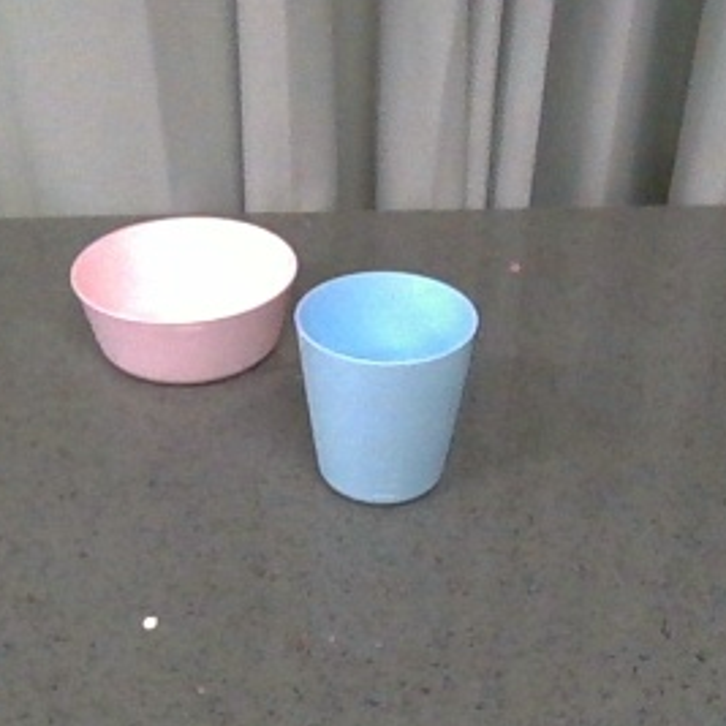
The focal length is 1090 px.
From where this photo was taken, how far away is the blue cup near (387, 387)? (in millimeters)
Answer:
432 mm.
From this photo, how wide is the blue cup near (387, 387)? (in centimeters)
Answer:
That'd be about 6.5 cm.
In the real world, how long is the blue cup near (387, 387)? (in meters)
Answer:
Around 0.104 m, longest side.
